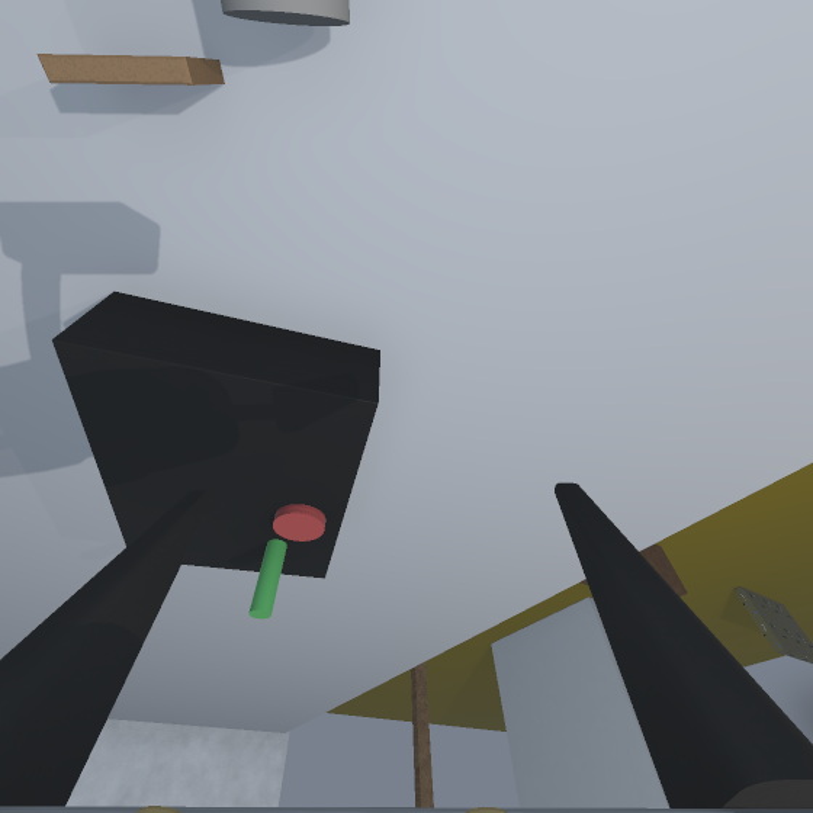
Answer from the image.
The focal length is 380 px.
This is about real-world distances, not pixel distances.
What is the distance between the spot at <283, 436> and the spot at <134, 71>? 166 millimetres
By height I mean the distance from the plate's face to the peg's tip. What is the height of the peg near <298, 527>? 8 millimetres
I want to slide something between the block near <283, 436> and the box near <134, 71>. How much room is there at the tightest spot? 101 millimetres
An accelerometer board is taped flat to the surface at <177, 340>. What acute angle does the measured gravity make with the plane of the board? 0 degrees
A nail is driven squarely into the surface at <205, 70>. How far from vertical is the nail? 90 degrees
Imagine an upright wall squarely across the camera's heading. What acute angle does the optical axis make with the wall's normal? 49 degrees
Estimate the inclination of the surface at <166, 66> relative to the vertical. 87 degrees
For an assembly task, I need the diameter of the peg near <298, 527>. 37 millimetres
